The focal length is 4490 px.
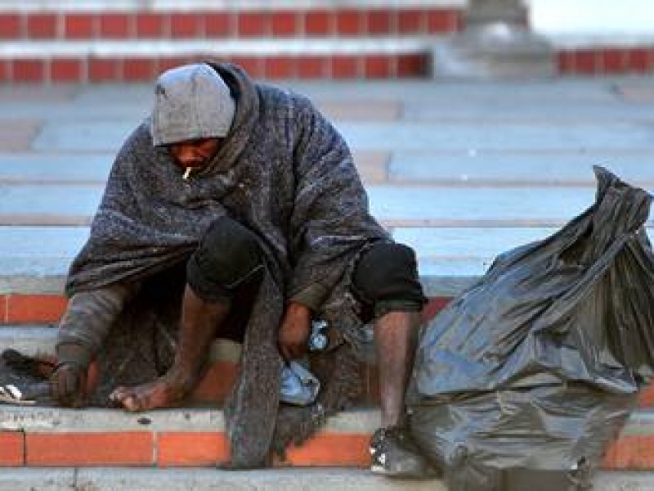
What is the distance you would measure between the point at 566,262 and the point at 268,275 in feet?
2.87

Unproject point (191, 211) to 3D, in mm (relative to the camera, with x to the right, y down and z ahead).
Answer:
(-387, -97, 12844)

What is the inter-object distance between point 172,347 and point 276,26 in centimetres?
1047

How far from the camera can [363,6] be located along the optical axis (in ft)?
76.6

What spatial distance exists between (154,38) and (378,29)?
3.84ft

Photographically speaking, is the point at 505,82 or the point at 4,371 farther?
the point at 505,82

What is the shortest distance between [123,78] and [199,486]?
11120 mm

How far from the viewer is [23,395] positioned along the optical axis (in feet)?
41.8

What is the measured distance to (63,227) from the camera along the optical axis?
1546 centimetres

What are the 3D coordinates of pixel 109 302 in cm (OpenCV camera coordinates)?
(-62, 16, 1278)

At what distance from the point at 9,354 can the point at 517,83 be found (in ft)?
32.8

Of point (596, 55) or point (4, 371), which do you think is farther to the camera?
point (596, 55)

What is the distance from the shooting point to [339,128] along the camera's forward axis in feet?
64.0

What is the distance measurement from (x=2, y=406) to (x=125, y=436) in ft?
1.35

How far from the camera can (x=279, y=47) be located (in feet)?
76.5

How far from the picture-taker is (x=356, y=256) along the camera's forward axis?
12.7 meters

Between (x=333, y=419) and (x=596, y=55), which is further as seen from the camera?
(x=596, y=55)

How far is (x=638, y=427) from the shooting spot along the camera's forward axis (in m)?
12.4

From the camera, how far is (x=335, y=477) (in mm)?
12344

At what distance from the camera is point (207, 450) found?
12570mm

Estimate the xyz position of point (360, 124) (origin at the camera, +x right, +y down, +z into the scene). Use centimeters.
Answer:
(15, -53, 1975)
